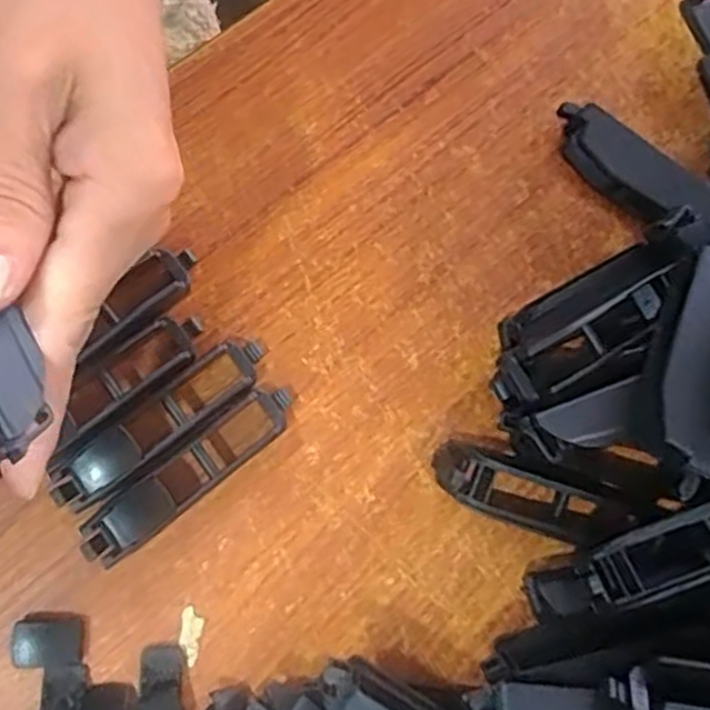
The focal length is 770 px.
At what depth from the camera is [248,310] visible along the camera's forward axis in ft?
0.86

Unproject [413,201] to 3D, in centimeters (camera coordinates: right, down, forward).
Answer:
(2.0, -5.7, 27.8)

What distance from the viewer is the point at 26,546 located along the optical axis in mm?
240

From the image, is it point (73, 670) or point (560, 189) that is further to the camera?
point (560, 189)

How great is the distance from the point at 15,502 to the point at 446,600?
142 millimetres

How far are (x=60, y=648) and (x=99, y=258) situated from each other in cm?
13.3

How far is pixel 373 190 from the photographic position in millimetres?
276

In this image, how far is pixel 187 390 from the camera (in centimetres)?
25.5

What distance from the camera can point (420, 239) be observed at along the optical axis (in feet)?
0.91

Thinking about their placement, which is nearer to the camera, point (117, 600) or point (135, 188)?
point (135, 188)

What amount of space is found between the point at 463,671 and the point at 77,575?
0.413ft

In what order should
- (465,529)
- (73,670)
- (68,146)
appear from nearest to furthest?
(68,146), (73,670), (465,529)

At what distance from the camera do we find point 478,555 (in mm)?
268

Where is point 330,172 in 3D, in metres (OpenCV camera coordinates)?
(-0.010, -0.067, 0.273)

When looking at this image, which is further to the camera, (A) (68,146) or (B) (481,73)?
(B) (481,73)

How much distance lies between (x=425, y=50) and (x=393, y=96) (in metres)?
0.02

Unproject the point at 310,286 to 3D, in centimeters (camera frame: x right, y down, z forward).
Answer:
(-1.7, -2.5, 26.8)

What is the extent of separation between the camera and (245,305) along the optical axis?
26.2cm

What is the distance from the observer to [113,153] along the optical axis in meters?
0.16

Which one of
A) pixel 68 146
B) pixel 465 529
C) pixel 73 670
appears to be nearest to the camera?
pixel 68 146

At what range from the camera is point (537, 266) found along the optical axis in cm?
28.4

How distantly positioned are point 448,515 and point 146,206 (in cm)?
15.3

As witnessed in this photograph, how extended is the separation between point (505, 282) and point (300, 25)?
0.12m
